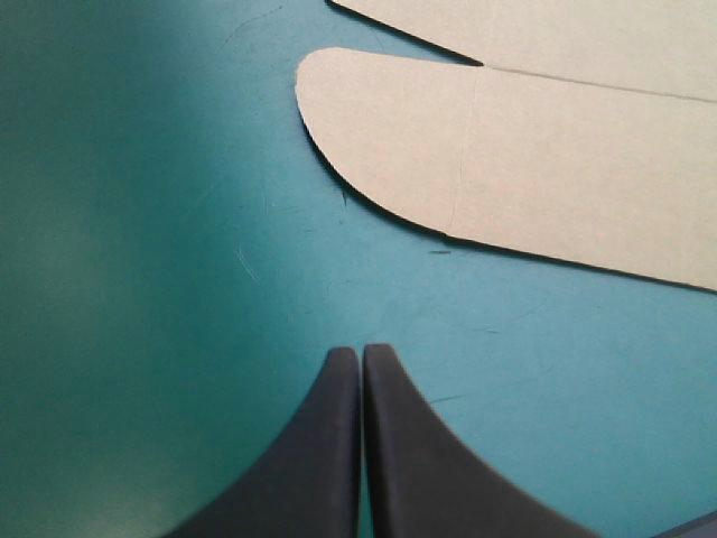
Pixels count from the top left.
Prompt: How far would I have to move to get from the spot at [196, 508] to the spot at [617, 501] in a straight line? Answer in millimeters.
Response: The distance from the spot at [196, 508] to the spot at [617, 501] is 158 millimeters.

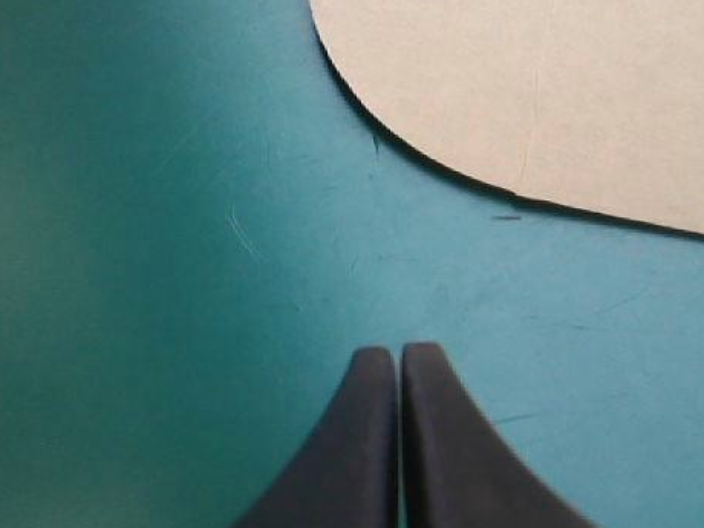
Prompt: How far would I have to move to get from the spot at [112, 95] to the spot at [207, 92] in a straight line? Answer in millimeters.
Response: The distance from the spot at [112, 95] to the spot at [207, 92] is 33 millimeters.

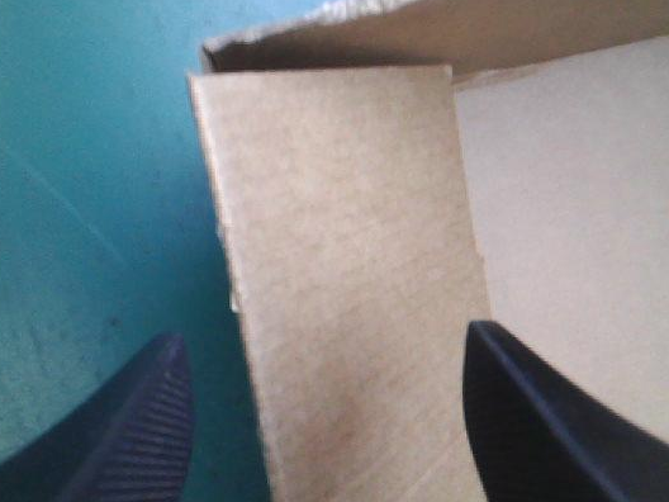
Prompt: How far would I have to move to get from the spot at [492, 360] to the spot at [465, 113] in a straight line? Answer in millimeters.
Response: The distance from the spot at [492, 360] to the spot at [465, 113] is 147 millimeters.

